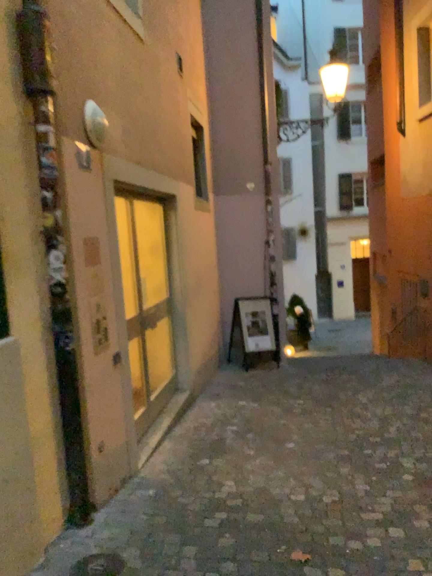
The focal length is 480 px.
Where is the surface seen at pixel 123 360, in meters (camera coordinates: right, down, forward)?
(-0.68, 0.58, 3.56)

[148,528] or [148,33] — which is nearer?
[148,528]

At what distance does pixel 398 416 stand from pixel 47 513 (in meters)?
3.52

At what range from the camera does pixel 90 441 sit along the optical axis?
2.95 m

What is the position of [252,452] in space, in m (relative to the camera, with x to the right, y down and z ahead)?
(0.31, 1.41, 3.96)

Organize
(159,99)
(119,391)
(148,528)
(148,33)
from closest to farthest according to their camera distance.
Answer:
(148,528) < (119,391) < (148,33) < (159,99)

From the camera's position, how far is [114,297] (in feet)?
11.3

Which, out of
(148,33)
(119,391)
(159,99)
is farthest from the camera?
(159,99)

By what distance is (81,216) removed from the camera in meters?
2.98

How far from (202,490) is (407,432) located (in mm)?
2082

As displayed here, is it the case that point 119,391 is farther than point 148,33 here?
No

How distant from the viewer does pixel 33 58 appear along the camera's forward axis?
2.51m

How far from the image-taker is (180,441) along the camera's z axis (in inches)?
170

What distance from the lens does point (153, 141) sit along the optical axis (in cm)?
459

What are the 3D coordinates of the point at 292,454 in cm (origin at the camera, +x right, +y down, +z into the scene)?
(62, 139, 386)

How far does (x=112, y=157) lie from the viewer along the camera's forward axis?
3.53 meters

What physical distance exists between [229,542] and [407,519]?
3.37ft

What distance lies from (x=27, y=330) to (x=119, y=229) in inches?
54.7

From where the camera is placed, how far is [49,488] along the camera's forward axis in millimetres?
2559

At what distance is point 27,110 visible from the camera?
2.46 m

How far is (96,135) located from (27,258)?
1.04m

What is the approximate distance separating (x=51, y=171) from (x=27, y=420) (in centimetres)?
134

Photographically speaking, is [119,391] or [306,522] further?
[119,391]
